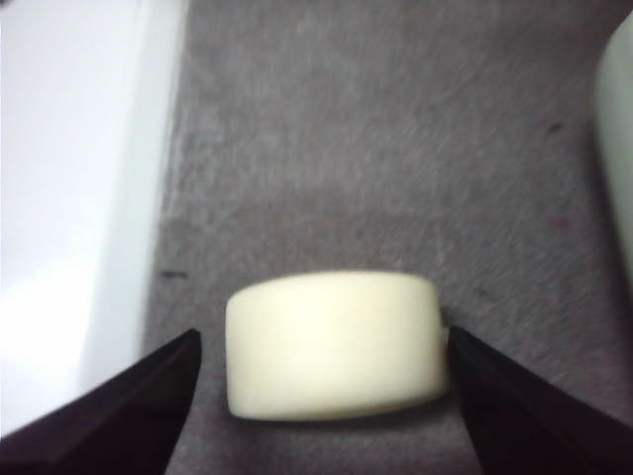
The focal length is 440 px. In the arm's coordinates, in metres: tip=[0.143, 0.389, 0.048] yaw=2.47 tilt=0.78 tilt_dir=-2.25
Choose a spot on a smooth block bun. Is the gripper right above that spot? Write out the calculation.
Smooth block bun: at (335, 341)
Going straight down, the gripper lands at: (328, 343)
Error right in the picture ≈ 0.002 m
Error up in the picture ≈ -0.002 m
Picture right, in the arm's axes = (cos(yaw), sin(yaw)) = (cos(2.47), sin(2.47)) = (-0.783, 0.622)
Picture up, in the arm's axes = (-sin(yaw), cos(yaw)) = (-0.622, -0.783)
Move = error right * picture right + error up * picture up = 0.002 * (-0.783, 0.622) + (-0.002) * (-0.622, -0.783) = (0.000, 0.003) m
Goal = tip + move = (0.143, 0.389) + (0.000, 0.003) = (0.143, 0.392) m
Length of the move = sqrt(0.000^2 + 0.003^2) = 0.003 m
Lined up (within 0.02 m)? 0.003 < 0.02, so yes
